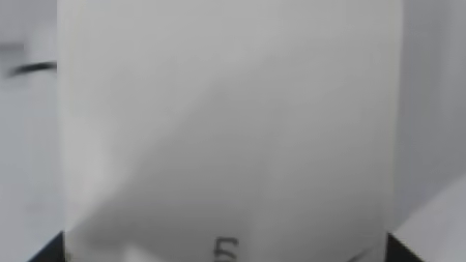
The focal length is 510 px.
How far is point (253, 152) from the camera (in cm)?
9.4
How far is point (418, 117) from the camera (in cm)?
12.2
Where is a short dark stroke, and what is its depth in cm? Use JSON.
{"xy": [36, 67], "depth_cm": 11.8}
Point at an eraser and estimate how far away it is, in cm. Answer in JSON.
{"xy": [227, 125], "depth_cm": 9.3}
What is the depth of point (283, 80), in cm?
9.2
